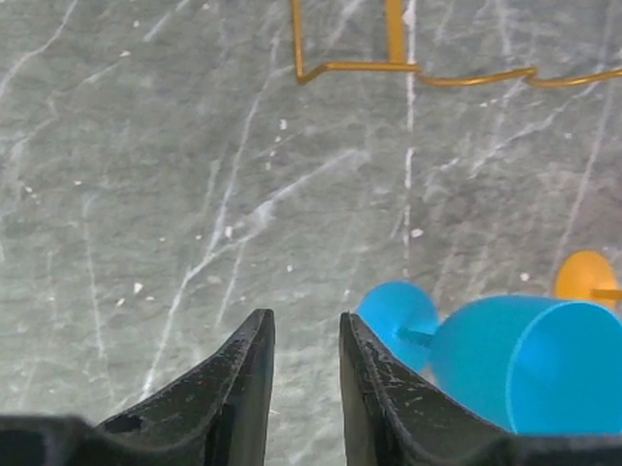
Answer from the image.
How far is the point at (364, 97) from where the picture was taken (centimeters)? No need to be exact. Roughly 40 centimeters.
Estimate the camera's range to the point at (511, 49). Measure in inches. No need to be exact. Close to 18 inches.
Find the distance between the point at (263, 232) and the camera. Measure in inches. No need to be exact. Estimated at 15 inches.
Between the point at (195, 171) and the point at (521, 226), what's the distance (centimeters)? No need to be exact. approx 27 centimeters
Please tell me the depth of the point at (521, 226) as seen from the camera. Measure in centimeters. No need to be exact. I'd say 46 centimeters.
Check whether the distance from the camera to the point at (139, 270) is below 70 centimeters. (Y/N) Y
